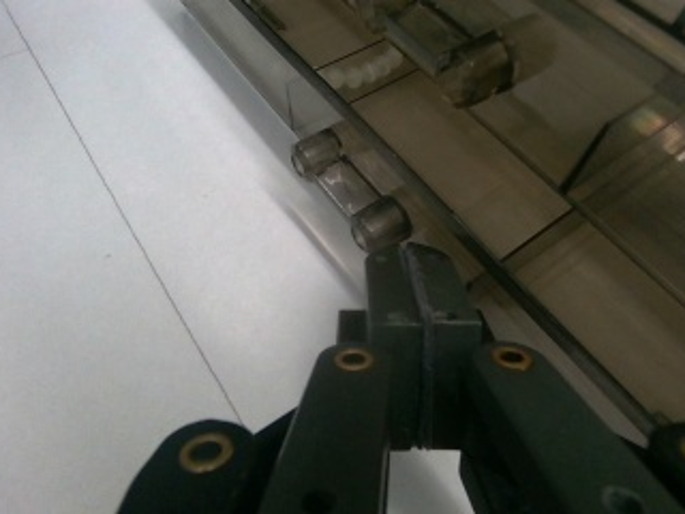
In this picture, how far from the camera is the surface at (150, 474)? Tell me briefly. 5.4 cm, roughly.
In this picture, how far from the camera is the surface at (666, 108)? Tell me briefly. 6.2 cm, roughly.
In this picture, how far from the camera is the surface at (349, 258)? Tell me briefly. 12.2 cm, roughly.
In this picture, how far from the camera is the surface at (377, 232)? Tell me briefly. 9.8 cm, roughly.
